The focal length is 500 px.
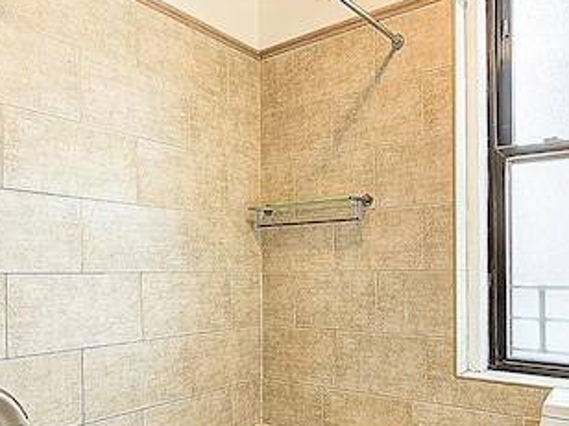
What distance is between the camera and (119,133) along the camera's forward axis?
6.41ft

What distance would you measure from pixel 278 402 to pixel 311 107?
1.36 meters

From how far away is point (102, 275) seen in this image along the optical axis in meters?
1.85

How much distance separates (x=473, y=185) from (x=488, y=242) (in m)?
0.23

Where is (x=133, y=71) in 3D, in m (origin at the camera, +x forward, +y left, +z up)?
(2.03, 0.52, 0.50)

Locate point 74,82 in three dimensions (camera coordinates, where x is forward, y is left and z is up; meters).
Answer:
(1.87, 0.66, 0.41)

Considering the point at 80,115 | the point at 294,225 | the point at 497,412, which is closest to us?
the point at 497,412

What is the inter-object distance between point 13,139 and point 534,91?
5.77ft

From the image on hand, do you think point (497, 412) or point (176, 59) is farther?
point (176, 59)

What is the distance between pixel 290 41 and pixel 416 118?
773 millimetres

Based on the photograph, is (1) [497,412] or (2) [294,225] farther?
(2) [294,225]

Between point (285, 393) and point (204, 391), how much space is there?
378 mm

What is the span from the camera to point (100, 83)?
1.93m

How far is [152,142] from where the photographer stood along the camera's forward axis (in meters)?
2.05

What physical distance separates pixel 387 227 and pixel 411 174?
23 centimetres

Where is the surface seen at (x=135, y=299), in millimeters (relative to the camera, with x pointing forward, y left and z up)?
(1920, 524, -330)

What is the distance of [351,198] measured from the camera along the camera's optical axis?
202cm

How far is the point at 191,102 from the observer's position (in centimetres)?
221

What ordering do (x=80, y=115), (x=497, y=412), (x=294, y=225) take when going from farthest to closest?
(x=294, y=225)
(x=80, y=115)
(x=497, y=412)

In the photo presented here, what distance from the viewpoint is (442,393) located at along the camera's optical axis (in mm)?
1729

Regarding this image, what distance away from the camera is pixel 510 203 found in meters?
1.81

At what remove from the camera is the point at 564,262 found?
1.67 metres

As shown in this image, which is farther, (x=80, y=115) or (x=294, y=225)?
(x=294, y=225)
